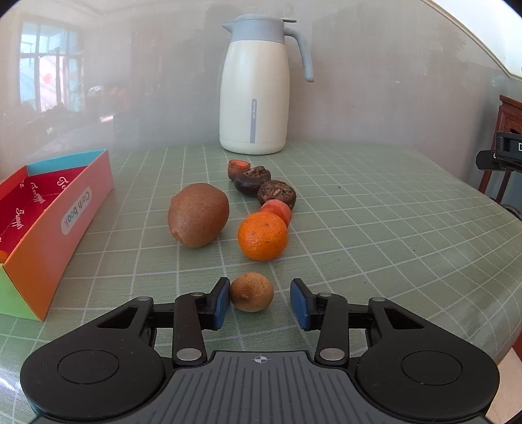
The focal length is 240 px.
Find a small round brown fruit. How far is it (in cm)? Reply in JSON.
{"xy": [251, 292], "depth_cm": 13.3}
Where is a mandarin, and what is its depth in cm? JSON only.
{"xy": [263, 235], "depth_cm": 17.5}
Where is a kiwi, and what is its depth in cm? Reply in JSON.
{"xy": [197, 219], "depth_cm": 18.2}
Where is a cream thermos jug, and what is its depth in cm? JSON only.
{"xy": [254, 88], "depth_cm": 35.4}
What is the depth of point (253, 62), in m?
0.333
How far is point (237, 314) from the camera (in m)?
0.148
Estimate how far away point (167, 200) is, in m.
0.271
